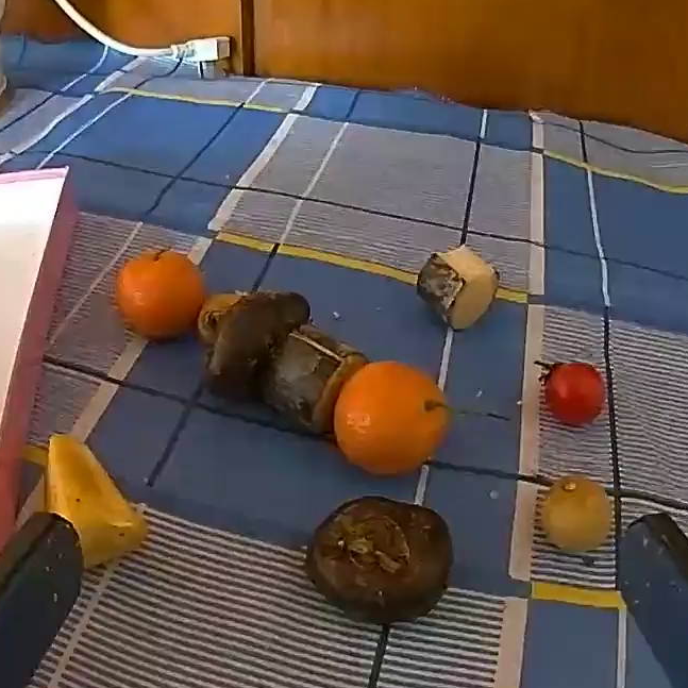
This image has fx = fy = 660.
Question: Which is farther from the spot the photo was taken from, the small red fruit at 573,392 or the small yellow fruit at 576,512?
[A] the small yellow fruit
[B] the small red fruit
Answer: [B]

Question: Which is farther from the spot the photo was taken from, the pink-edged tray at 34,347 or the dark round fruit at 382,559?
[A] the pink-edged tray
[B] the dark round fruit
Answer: [A]

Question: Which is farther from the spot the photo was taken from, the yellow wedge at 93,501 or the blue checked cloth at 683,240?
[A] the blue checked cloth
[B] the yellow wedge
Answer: [A]

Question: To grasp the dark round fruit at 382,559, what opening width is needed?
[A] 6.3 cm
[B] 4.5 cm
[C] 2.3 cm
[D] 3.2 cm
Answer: [B]

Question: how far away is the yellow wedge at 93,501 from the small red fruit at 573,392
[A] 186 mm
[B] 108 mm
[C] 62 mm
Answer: [A]

